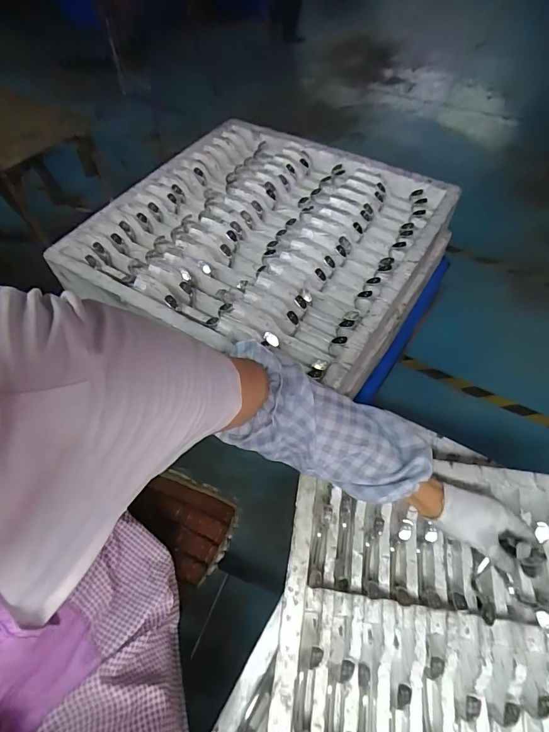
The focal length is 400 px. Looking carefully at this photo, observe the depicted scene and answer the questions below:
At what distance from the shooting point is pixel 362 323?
574 mm

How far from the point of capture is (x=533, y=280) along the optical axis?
1.741 m

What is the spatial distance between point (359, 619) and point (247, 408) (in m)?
0.275

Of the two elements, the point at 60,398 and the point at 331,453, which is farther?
the point at 331,453

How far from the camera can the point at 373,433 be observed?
44.9 cm

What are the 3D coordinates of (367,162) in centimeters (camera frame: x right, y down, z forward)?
(18.7, -40.8, 79.7)

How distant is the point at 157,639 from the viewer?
0.434 meters

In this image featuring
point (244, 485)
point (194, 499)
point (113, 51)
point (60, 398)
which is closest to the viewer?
point (60, 398)

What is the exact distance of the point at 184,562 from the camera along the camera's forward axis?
594mm

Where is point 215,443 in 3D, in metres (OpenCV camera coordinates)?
(-0.188, 0.248, 1.265)

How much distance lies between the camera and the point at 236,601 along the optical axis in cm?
107.3

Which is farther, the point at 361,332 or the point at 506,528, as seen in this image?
the point at 361,332

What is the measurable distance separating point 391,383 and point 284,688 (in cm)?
122.7

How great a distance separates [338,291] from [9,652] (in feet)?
1.887

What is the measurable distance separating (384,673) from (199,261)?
2.018 feet

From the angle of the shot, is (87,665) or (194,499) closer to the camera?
(87,665)

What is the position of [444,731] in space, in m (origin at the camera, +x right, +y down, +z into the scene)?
(0.178, 0.384, 0.417)

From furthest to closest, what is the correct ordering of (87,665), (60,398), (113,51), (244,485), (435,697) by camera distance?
(113,51) > (244,485) > (435,697) > (87,665) > (60,398)

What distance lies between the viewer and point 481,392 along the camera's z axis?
4.826 feet

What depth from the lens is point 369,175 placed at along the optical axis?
790 millimetres

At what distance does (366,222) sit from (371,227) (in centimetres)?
1.6

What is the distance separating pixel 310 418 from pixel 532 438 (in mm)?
1333

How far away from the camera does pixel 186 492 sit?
25.42 inches
